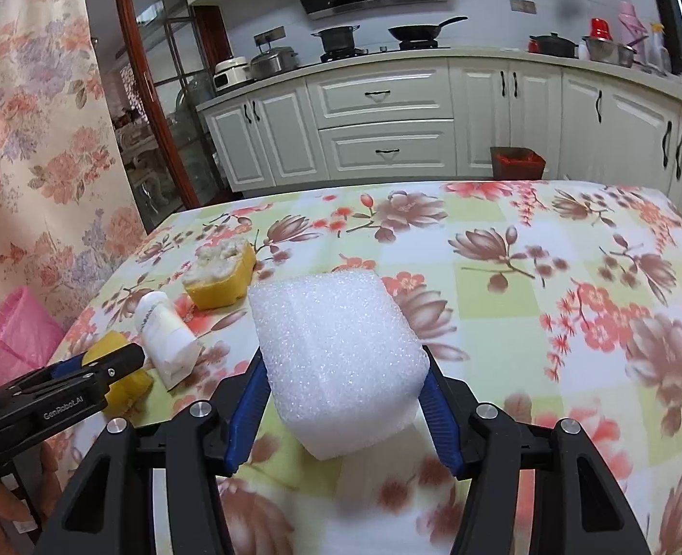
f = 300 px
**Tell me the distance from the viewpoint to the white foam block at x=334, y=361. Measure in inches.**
3.7 inches.

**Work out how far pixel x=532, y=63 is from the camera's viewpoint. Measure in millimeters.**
894 millimeters.

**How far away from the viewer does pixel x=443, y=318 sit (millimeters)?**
177 millimeters.

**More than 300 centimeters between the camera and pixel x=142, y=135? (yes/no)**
No.

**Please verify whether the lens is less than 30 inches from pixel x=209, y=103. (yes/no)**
No.

